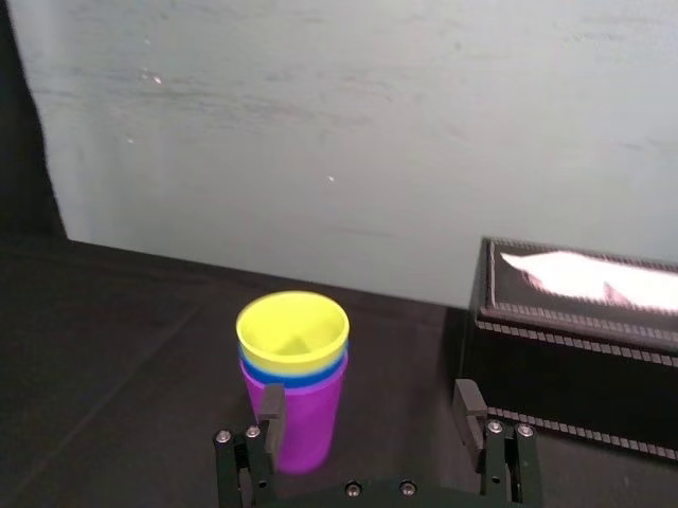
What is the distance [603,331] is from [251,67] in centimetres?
61.6

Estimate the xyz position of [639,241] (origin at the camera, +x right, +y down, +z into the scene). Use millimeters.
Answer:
(431, -27, 601)

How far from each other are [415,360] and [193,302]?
9.34 inches

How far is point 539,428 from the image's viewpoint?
299 mm

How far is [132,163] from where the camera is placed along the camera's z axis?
80.7 cm

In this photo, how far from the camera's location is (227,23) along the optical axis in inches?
25.29

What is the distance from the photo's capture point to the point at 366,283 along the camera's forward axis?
30.17 inches

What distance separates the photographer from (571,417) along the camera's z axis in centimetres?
28.7

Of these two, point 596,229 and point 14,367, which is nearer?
point 14,367

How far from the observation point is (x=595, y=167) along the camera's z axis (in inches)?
22.63

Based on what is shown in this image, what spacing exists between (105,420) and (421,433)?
229mm

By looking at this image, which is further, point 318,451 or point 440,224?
point 440,224

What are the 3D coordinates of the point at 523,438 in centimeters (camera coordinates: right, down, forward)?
(6.4, 6.3, 14.7)

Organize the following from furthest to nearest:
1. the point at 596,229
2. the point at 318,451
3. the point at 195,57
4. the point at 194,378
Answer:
the point at 195,57, the point at 596,229, the point at 194,378, the point at 318,451

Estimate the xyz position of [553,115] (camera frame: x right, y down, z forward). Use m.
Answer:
(0.286, -0.197, 0.563)

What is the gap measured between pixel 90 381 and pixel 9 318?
5.82 inches

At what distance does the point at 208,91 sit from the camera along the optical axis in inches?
27.47

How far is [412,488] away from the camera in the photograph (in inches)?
4.69

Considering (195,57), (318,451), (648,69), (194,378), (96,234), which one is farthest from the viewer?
(96,234)

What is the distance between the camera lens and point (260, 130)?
69.9 centimetres

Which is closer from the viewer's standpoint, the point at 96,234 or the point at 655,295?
the point at 655,295

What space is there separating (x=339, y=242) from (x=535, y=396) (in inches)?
19.52

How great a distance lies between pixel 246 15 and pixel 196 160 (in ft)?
0.857
